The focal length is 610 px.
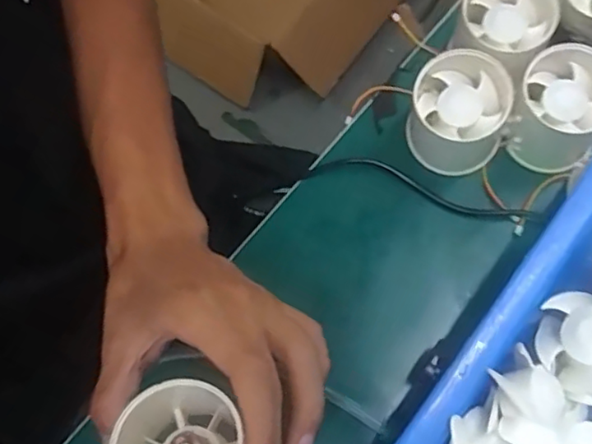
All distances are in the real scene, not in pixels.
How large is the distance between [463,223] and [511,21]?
116 millimetres

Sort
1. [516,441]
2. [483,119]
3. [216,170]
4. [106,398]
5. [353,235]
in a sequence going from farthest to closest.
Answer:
[216,170] → [353,235] → [483,119] → [106,398] → [516,441]

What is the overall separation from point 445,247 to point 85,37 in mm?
242

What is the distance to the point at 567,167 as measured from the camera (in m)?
0.349

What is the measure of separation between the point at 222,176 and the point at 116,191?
195 millimetres

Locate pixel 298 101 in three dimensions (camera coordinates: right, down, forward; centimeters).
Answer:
(0.7, -22.2, 115.7)

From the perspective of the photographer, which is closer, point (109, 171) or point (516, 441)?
point (516, 441)

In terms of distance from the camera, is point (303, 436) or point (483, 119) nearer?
point (303, 436)

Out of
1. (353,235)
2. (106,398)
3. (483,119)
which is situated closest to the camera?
(106,398)

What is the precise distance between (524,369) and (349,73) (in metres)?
1.043

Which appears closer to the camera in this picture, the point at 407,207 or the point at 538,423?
the point at 538,423

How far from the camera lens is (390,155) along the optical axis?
1.199ft

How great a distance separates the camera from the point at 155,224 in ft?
1.114

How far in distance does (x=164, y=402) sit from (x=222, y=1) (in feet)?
3.683

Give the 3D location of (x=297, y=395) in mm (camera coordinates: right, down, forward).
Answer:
(1, 79, 274)

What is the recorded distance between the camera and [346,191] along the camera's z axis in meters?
0.366

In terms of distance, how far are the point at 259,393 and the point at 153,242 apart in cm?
11.0

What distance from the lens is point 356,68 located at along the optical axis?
3.972 feet

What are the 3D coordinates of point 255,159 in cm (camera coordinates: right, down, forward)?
(-3.6, -5.7, 57.0)

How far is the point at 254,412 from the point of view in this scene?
0.249 m

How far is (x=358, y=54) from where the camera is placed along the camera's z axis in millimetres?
1223

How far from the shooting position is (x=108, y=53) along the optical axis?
381 mm

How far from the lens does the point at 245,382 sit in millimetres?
254
